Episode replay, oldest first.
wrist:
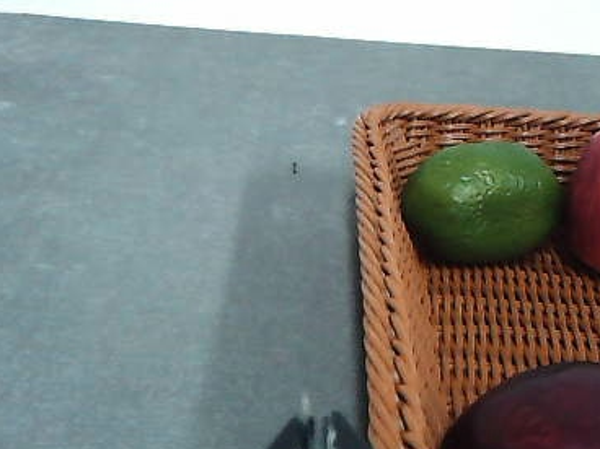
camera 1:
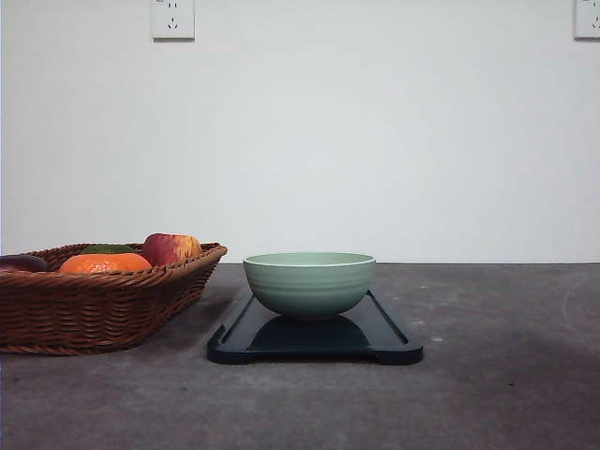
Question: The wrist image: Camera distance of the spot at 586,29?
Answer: ~72.4 centimeters.

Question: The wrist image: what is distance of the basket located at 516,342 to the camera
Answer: ~31.1 centimeters.

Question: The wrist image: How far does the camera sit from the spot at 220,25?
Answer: ~72.9 centimeters.

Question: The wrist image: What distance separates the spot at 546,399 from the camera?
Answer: ~20.1 centimeters.

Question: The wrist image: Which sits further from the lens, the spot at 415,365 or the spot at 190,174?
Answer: The spot at 190,174.

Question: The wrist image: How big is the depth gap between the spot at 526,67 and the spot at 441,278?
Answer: ~33.0 centimeters.

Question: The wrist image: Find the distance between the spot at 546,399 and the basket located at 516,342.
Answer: ~11.3 centimeters.

